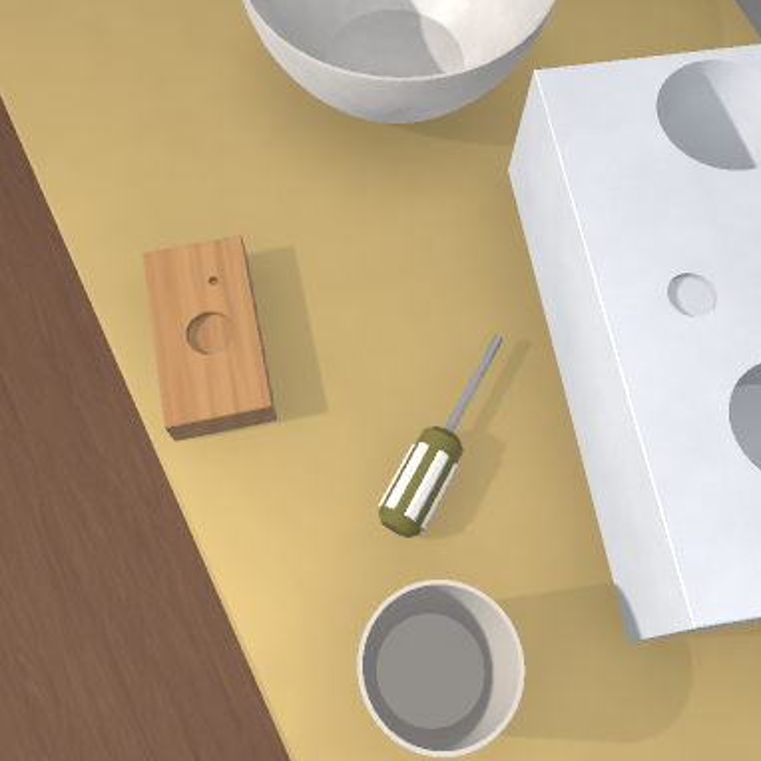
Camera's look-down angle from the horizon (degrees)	68
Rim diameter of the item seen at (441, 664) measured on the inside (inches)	1.9
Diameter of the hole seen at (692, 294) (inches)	0.7
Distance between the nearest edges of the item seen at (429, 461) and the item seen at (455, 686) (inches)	1.0
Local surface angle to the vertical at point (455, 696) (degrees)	90
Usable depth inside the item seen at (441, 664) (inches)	1.9
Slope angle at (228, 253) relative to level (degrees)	0
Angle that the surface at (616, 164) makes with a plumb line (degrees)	90
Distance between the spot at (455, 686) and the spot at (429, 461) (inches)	3.3
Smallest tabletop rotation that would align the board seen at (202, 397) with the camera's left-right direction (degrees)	77
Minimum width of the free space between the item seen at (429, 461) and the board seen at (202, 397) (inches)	2.2
